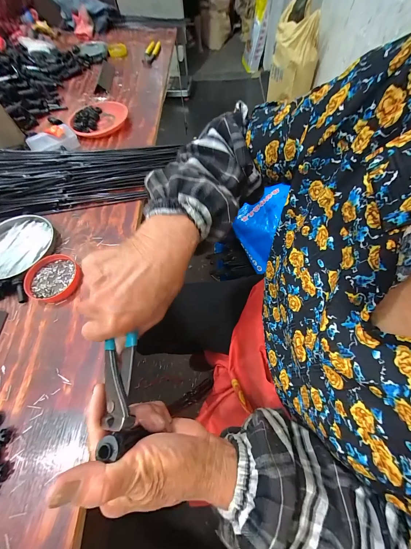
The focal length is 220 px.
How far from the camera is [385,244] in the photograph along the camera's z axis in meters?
0.136

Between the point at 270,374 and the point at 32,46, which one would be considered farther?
the point at 32,46

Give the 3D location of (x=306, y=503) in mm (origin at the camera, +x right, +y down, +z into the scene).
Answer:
(86, 194, 182)

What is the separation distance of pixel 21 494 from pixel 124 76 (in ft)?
3.410

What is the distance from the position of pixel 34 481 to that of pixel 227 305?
0.366m

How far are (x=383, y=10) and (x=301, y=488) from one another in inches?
51.69

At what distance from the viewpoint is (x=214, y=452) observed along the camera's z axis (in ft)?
0.633

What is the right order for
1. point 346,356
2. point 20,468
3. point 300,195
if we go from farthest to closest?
point 20,468 → point 300,195 → point 346,356

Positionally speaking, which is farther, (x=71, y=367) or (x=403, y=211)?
(x=71, y=367)

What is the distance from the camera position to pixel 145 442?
0.171 m

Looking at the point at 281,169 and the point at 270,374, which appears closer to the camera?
the point at 281,169

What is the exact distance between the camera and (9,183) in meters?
0.423

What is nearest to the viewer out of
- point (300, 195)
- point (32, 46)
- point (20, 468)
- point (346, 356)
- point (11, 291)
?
point (346, 356)

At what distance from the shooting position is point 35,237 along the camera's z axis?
399 mm

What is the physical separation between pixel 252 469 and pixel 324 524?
0.068 meters

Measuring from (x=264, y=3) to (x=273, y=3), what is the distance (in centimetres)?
8.6

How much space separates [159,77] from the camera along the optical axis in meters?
0.804

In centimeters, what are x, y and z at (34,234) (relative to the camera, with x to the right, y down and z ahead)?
(-32.0, -7.5, 40.3)

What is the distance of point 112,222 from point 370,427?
0.450 metres

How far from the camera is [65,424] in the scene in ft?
0.860

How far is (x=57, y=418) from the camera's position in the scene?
0.266m

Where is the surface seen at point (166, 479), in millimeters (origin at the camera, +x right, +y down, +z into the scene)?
(-29, 155, 163)

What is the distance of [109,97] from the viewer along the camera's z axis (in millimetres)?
645
